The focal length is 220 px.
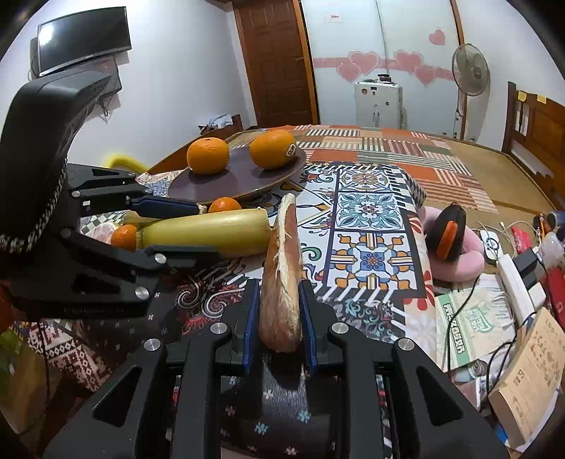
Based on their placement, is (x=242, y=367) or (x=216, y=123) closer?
(x=242, y=367)

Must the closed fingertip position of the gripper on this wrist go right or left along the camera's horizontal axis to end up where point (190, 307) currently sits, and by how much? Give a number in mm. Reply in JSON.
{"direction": "left", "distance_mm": 62}

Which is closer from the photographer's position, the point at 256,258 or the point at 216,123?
the point at 256,258

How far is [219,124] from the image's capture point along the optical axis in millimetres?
1777

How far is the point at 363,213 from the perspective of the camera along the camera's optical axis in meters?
0.198

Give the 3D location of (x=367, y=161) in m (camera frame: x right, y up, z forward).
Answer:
(0.337, 0.269, 0.723)

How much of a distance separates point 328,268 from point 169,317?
12.3 cm

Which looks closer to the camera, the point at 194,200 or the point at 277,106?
the point at 194,200

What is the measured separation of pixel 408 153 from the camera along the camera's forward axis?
0.753 meters

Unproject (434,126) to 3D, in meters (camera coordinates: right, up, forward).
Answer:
(1.490, 1.006, 1.454)

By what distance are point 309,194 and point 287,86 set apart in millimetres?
2677

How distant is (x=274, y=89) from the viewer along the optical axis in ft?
7.603

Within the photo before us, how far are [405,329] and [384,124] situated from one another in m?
1.748

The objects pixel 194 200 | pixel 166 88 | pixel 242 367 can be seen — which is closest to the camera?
pixel 242 367

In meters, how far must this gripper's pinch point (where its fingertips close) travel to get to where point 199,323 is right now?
0.057

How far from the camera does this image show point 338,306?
0.424 feet

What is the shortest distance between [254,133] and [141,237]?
1.293 metres

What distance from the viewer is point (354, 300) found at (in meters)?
0.131

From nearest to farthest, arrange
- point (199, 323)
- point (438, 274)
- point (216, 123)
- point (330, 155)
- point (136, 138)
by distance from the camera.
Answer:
point (199, 323) < point (438, 274) < point (330, 155) < point (136, 138) < point (216, 123)

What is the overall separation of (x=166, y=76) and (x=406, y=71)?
2.058 m

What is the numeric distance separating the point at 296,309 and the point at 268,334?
0.054ft

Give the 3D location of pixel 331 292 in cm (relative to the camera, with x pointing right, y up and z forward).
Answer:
(3.7, -3.9, 13.9)

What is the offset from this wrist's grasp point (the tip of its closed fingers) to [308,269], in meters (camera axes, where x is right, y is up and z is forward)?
(0.023, 0.011, 0.030)

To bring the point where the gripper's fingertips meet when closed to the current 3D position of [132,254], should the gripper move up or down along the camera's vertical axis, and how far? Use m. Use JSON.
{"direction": "up", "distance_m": 0.026}

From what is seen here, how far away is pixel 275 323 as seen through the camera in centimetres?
8.5

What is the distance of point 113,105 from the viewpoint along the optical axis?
95.3 cm

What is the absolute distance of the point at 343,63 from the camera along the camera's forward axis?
57.12 inches
